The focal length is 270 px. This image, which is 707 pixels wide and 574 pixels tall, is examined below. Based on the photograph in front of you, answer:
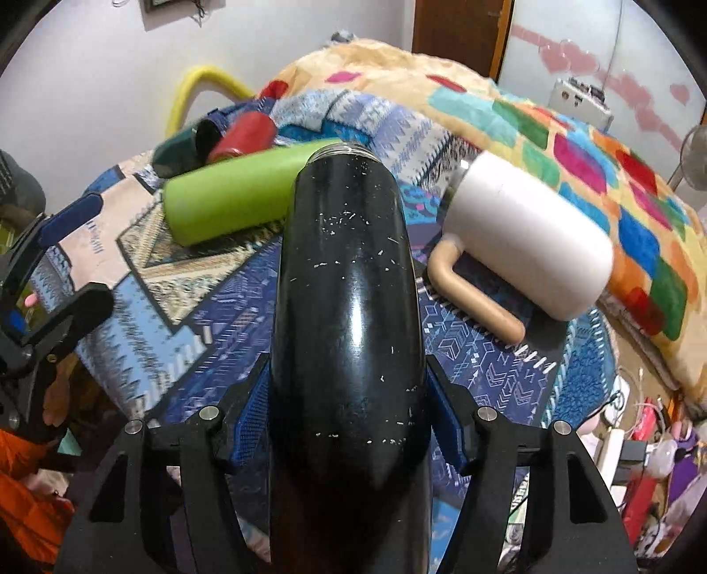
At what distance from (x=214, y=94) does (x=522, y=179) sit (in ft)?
4.765

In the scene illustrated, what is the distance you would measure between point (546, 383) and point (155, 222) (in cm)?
40.2

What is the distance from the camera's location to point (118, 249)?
230 millimetres

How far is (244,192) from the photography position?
0.195m

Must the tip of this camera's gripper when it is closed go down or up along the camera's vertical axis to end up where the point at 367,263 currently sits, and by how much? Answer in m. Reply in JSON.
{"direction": "up", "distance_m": 0.047}

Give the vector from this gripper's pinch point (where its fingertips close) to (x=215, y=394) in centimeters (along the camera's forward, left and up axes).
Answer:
(2.7, 8.6, -3.0)

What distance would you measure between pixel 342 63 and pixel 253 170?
0.632 meters

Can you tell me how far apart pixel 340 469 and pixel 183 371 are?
150 mm

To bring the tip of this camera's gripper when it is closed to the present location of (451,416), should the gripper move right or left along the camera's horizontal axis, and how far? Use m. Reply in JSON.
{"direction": "right", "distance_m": 0.032}

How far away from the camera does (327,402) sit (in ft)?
0.244

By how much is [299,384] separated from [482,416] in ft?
0.187

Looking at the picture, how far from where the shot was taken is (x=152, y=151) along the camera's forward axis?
47.6 cm

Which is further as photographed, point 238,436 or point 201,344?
point 201,344

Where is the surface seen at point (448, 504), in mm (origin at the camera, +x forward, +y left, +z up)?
(121, -63, -129)

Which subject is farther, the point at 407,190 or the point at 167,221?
the point at 407,190

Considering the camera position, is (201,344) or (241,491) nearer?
(241,491)

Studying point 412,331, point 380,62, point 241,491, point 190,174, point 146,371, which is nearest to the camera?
point 412,331

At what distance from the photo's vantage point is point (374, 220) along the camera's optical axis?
10.6cm

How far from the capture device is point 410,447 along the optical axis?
7.2cm

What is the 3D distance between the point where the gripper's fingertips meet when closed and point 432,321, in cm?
8.6

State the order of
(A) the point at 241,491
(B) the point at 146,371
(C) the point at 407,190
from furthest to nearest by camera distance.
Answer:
(C) the point at 407,190 > (B) the point at 146,371 > (A) the point at 241,491

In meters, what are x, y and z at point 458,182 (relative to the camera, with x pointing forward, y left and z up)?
(0.169, -0.079, 0.078)

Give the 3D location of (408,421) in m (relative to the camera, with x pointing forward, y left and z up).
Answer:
(0.076, -0.019, -0.040)

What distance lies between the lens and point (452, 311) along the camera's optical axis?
0.191 m

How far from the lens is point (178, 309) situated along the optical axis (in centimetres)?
19.0

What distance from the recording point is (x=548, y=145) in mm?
395
